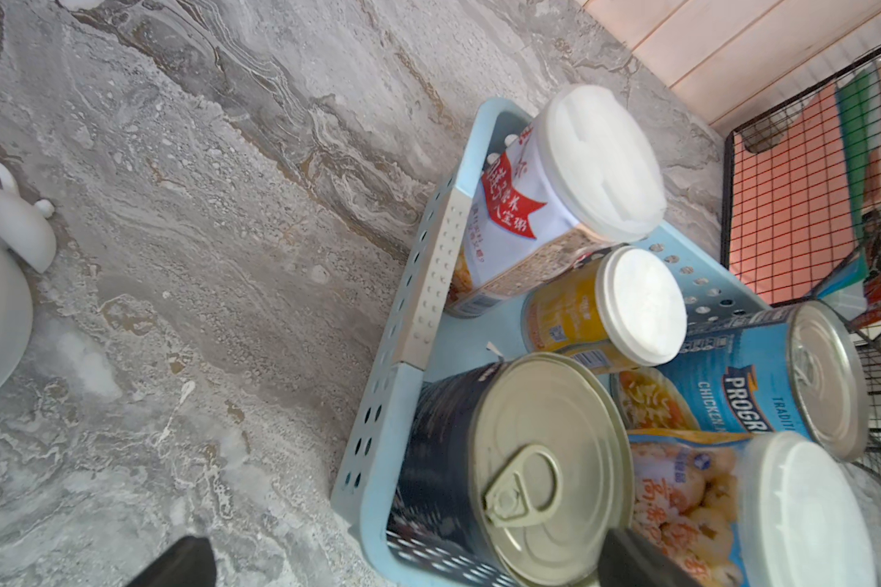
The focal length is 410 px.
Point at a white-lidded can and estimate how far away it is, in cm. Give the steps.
Location: (571, 196)
Edges: (509, 144), (568, 269)
Span in the image = sqrt((568 - 509)**2 + (269 - 144)**2) = 138 px
Actual span ~ 5.7 cm
Distance from the camera = focal length * actual span / span in the image = 410 * 5.7 / 138 = 16.9 cm
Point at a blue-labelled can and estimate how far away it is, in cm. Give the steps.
Location: (517, 469)
Edges: (481, 561), (566, 357)
Span in the image = sqrt((566 - 481)**2 + (561 - 357)**2) = 221 px
Actual span ~ 7.9 cm
Distance from the camera = focal length * actual span / span in the image = 410 * 7.9 / 221 = 14.7 cm
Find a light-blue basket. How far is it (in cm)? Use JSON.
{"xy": [407, 359], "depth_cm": 16.5}
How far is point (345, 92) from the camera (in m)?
0.267
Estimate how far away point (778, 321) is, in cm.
23.1
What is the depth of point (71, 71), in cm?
19.9
